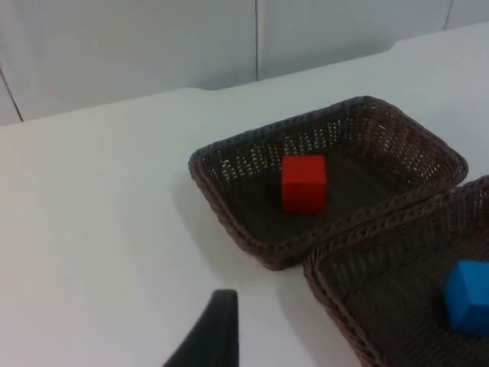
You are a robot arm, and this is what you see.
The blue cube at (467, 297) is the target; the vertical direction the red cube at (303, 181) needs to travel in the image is down.
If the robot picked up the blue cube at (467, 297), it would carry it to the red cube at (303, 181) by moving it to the left in the frame.
